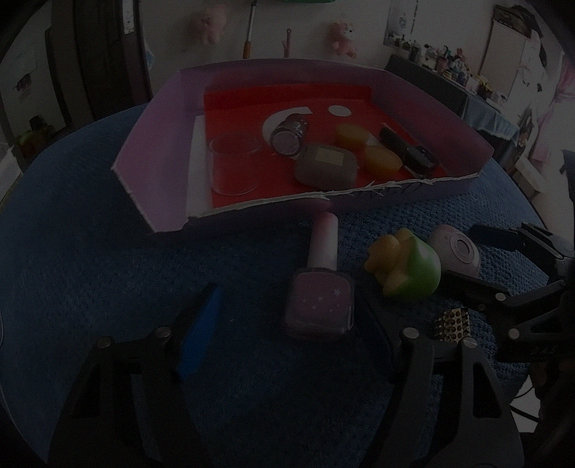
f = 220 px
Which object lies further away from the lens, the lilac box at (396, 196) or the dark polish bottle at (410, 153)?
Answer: The dark polish bottle
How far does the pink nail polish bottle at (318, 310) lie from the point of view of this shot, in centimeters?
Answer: About 10.0 cm
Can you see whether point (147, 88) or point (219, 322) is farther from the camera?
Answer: Point (147, 88)
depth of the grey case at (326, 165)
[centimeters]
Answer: About 16.0 cm
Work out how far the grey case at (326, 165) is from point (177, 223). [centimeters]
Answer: About 11.6 cm
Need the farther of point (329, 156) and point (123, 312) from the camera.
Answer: Point (329, 156)
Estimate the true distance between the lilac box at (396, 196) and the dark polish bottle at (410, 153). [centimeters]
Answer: About 8.3 cm
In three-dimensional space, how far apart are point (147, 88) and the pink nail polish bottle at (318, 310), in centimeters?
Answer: About 73.0 cm
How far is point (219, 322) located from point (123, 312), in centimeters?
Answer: About 6.6 cm
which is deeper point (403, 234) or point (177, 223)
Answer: Point (177, 223)
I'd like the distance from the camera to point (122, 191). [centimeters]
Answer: About 16.4 cm
